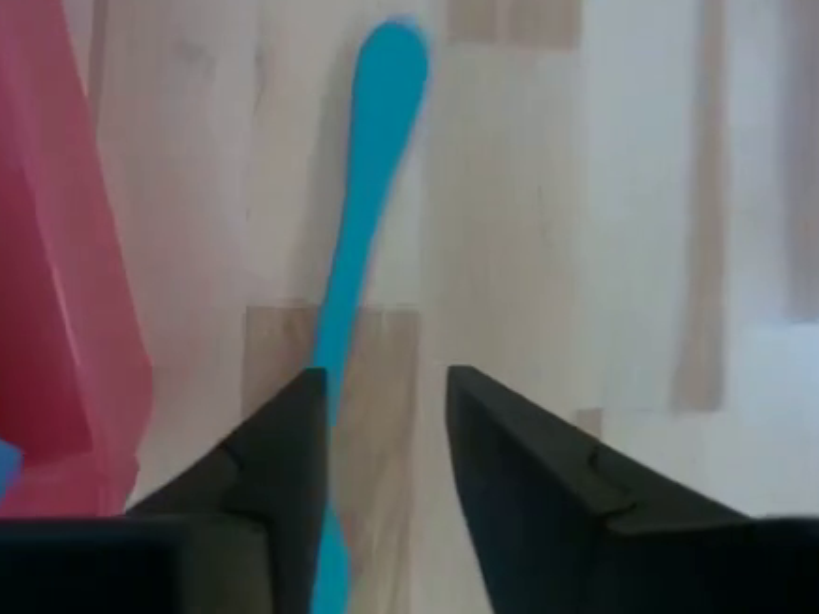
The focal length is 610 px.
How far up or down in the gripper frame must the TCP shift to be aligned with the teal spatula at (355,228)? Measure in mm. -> 16 mm up in the tool frame.
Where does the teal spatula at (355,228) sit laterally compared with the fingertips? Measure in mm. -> Close to 6 mm left.
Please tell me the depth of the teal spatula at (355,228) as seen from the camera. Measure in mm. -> Maybe 161 mm.
